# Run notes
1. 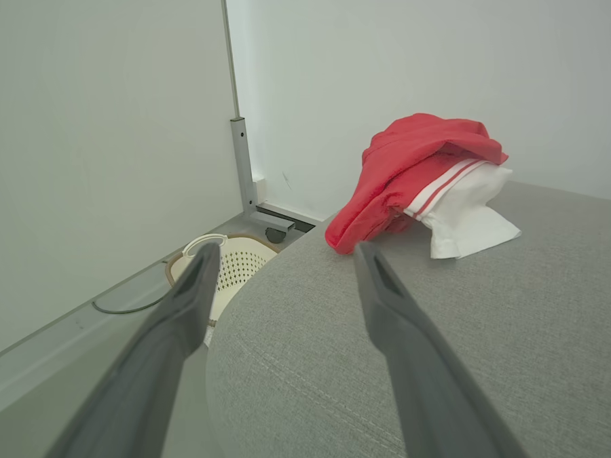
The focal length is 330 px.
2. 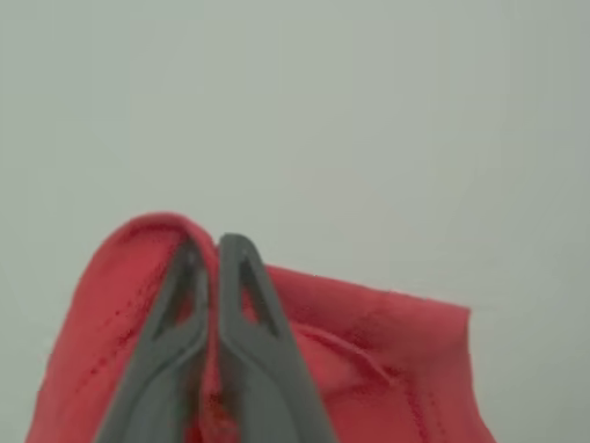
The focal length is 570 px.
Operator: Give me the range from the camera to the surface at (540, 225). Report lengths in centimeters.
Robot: approximately 45.1 centimeters
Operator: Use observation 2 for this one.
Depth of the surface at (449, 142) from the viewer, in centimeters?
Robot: approximately 45.3 centimeters
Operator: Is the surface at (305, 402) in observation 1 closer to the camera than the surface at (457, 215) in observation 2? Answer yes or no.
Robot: yes
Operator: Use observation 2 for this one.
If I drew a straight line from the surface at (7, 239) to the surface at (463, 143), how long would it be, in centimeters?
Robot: approximately 40.3 centimeters
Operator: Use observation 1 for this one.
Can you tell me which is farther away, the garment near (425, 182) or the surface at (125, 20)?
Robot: the surface at (125, 20)
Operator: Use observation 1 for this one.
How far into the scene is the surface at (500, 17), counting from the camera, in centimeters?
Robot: approximately 60.8 centimeters
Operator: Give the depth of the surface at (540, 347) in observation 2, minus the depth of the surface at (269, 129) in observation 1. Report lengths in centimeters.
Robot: -55.9 centimeters
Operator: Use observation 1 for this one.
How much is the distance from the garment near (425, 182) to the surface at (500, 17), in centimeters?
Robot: approximately 49.1 centimeters
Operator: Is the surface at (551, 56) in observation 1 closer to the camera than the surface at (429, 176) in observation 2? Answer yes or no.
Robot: no
